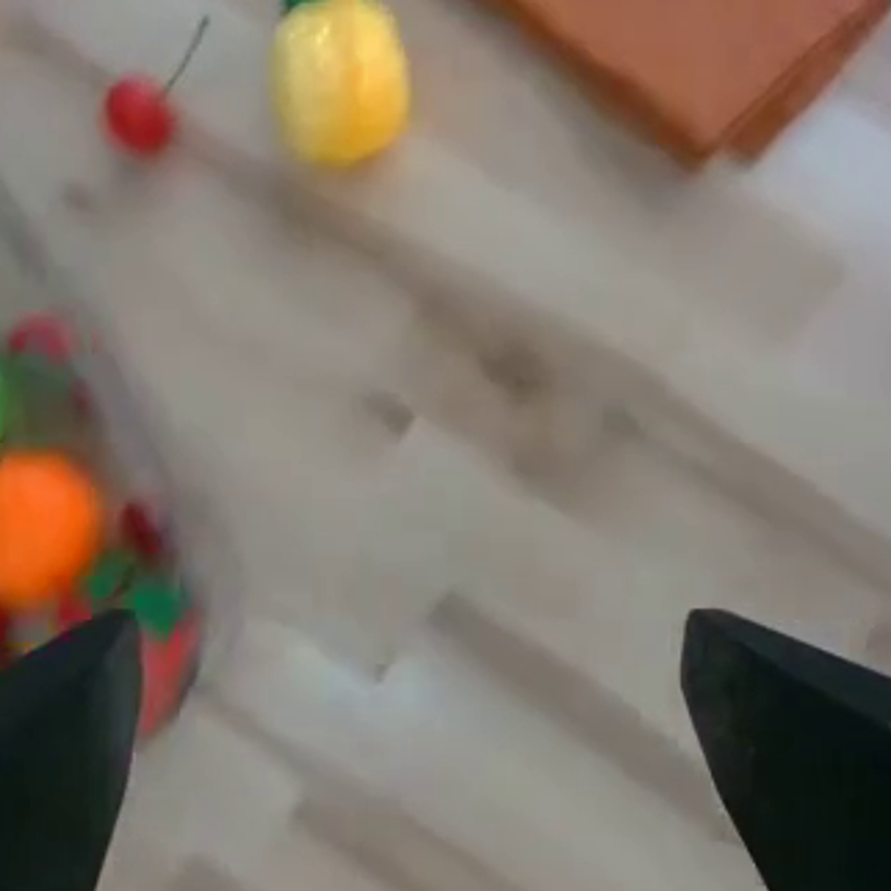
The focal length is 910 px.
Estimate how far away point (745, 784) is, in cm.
9.5
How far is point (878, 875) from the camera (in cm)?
7.6
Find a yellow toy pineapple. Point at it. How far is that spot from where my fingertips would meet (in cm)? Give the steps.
Where the fingertips would meet: at (444, 652), depth: about 10.9 cm
Yellow toy pineapple: at (341, 87), depth: about 29.5 cm
Ahead = object depth - fingertip depth = 29.5 - 10.9 = 18.6 cm
Right of the fingertips: about -1.6 cm
Down from the fingertips: about -15.4 cm
Total distance = sqrt(ahead^2 + right^2 + down^2) = sqrt(18.6^2 + (-1.6)^2 + (-15.4)^2) = 24.2 cm
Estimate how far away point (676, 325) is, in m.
0.32
